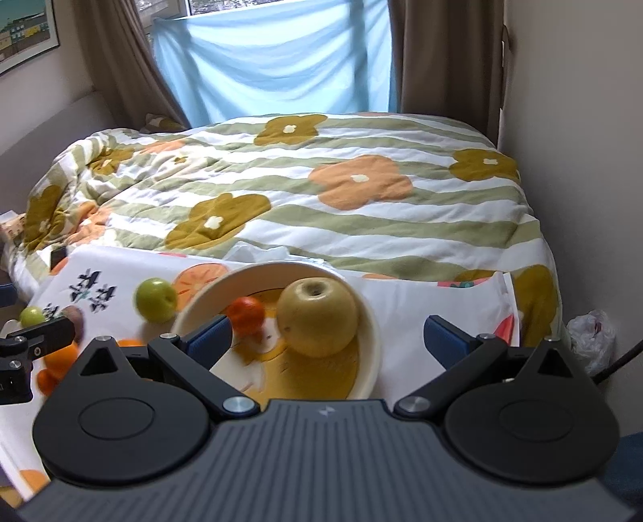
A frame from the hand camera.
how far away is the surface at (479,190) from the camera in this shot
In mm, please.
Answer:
713 mm
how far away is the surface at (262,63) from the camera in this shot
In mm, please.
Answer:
1328 mm
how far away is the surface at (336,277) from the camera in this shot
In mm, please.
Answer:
295 mm
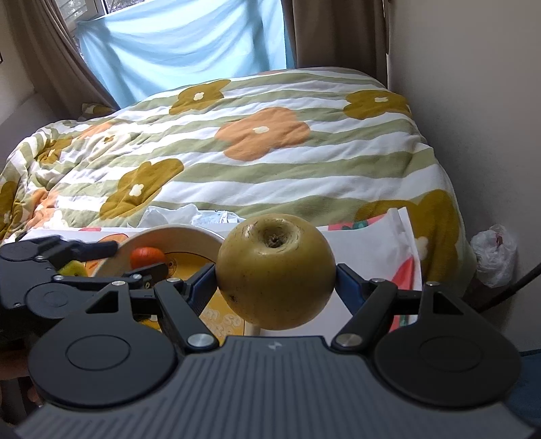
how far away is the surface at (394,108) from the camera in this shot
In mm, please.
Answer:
699 mm
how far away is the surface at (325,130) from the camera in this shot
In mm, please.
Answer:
705 mm
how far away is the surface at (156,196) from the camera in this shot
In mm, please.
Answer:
615 mm
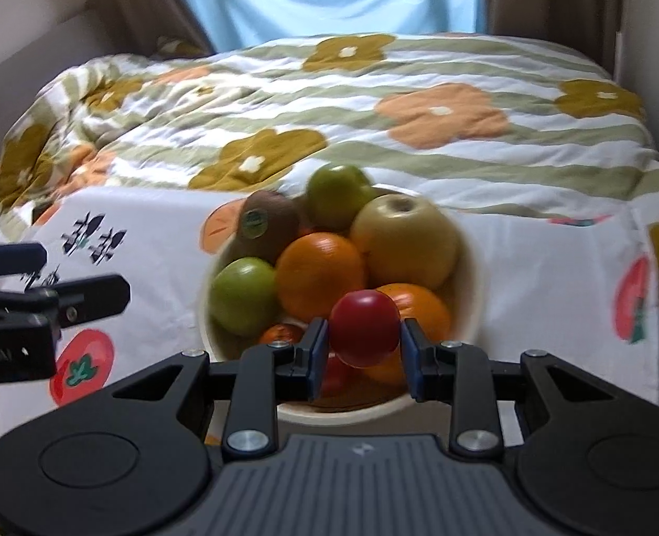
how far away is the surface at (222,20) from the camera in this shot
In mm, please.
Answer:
1470 mm
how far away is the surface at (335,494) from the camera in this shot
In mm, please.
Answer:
49 mm
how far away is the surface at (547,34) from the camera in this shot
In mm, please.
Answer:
1030 mm
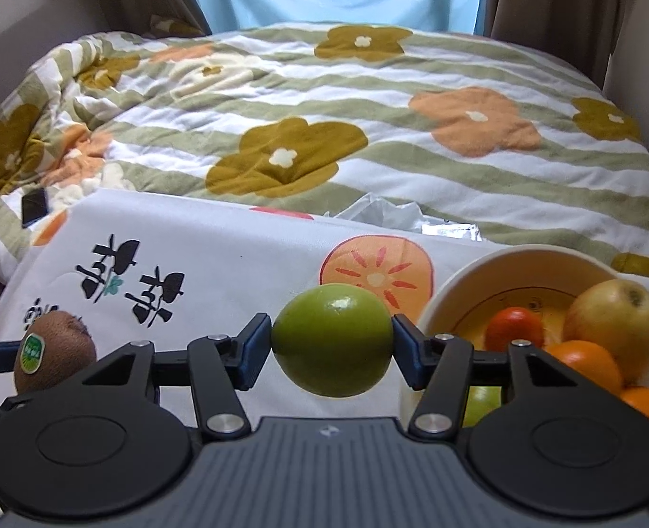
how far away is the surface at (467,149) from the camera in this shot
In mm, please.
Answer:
601 mm
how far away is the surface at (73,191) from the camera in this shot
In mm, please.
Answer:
660 mm
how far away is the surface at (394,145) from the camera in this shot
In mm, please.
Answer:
608 mm
